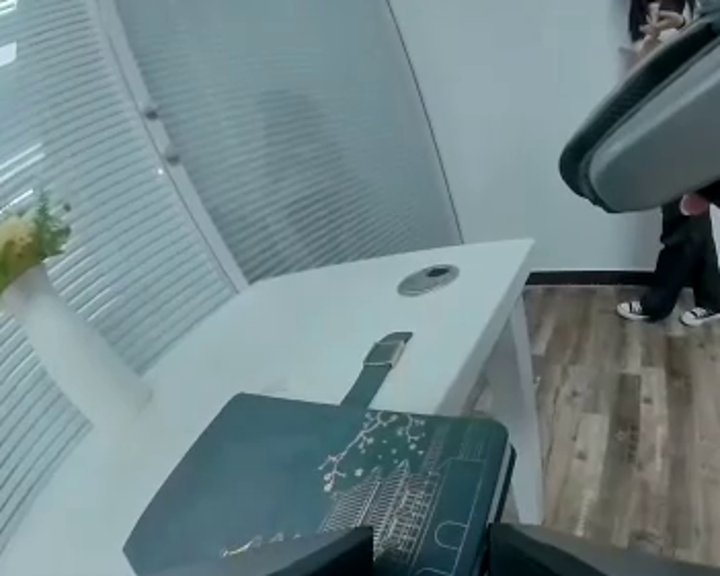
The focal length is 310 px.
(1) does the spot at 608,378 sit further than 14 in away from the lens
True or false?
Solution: true
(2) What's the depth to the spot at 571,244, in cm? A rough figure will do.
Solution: About 135 cm from the camera.
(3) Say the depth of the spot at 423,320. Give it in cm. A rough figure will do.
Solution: 25 cm from the camera.
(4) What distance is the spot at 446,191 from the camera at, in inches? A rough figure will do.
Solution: Around 56 in.
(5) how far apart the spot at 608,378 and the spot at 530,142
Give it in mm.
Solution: The distance is about 1069 mm.
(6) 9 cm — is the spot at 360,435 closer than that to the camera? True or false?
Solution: false
